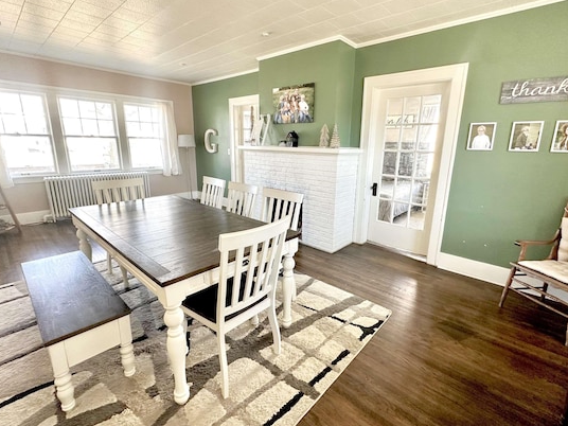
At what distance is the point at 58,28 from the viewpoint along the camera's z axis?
3.00 m

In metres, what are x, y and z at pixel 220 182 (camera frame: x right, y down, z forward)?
(-0.66, -0.33, 2.87)

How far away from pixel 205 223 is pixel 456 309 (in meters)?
2.21

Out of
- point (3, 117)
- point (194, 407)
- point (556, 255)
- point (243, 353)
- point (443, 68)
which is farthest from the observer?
point (3, 117)

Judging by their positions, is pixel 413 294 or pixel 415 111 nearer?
pixel 413 294

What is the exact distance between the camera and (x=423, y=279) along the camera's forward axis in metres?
2.70

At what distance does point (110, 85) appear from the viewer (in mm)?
4819

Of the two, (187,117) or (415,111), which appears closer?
(415,111)

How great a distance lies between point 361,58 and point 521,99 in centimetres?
174

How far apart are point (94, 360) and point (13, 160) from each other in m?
4.33

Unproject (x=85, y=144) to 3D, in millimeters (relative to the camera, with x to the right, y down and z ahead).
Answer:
(-3511, -1231, 4873)

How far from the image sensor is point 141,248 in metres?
1.62

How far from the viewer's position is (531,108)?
219cm

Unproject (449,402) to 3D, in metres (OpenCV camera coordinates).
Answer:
(0.91, 1.03, 1.42)

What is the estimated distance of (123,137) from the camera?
17.0 feet

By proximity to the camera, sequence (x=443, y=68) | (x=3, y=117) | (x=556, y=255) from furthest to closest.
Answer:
(x=3, y=117) → (x=443, y=68) → (x=556, y=255)

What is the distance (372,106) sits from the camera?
3192 millimetres

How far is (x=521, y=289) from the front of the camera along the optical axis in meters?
2.39

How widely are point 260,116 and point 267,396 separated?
354 cm

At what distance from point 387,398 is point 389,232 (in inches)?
89.3

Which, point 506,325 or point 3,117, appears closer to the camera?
point 506,325

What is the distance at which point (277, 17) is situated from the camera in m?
2.54

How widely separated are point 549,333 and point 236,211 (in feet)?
9.07
